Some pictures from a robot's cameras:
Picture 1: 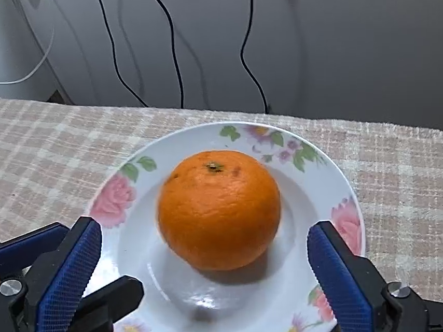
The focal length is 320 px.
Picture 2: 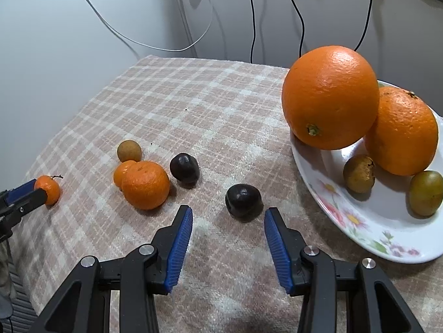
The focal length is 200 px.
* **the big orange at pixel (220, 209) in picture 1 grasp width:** 7.0 centimeters
